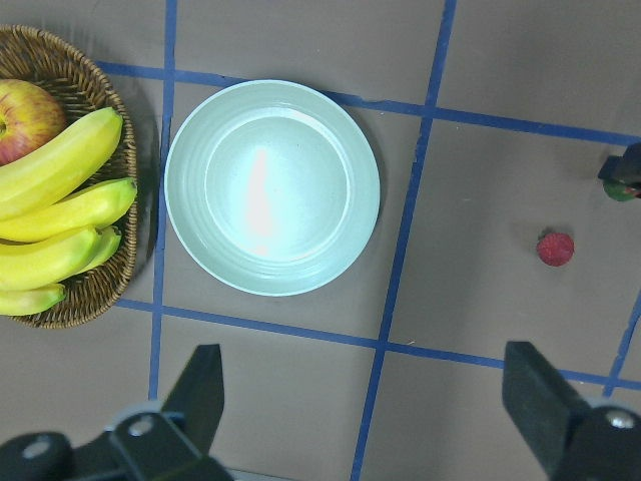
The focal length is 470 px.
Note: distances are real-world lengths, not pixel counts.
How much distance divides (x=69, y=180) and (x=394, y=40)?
299 mm

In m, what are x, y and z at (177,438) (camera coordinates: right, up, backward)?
(-0.031, -0.041, -0.097)

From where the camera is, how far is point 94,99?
0.421m

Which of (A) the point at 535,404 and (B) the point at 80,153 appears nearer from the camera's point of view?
(A) the point at 535,404

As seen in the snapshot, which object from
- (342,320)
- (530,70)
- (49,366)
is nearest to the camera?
(530,70)

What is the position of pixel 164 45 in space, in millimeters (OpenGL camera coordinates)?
(-147, 174, -422)

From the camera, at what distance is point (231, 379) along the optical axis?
51.1cm

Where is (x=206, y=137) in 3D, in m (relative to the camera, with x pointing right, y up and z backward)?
(-0.110, 0.092, -0.426)

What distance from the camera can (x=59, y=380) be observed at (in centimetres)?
52.8

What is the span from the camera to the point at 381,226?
45.3 centimetres

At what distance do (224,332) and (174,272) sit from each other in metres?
0.082

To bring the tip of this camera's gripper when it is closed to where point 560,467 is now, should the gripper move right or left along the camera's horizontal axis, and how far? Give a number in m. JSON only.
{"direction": "right", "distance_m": 0.028}

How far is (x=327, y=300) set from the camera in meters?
0.478

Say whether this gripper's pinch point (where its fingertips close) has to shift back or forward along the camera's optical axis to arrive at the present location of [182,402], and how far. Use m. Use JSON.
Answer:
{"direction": "back", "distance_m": 0.048}

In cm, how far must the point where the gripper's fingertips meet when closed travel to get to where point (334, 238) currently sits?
29.0

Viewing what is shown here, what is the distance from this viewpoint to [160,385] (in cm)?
52.0

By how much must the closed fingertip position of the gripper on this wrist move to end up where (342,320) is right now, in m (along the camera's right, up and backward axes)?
(0.003, -0.045, -0.323)

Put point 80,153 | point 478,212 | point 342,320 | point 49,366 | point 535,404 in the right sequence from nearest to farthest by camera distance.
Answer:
1. point 535,404
2. point 80,153
3. point 478,212
4. point 342,320
5. point 49,366

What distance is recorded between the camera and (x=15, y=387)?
0.535m

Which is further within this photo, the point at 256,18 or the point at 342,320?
the point at 342,320

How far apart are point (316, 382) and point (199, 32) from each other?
0.364 meters

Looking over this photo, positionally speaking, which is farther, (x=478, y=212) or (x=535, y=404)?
(x=478, y=212)

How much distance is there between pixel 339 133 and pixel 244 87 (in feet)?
0.296

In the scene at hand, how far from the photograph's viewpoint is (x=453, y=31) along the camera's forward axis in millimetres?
401

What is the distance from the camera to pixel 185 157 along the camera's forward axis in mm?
429

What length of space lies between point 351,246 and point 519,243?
0.529 feet

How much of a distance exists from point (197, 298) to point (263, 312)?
0.231 feet
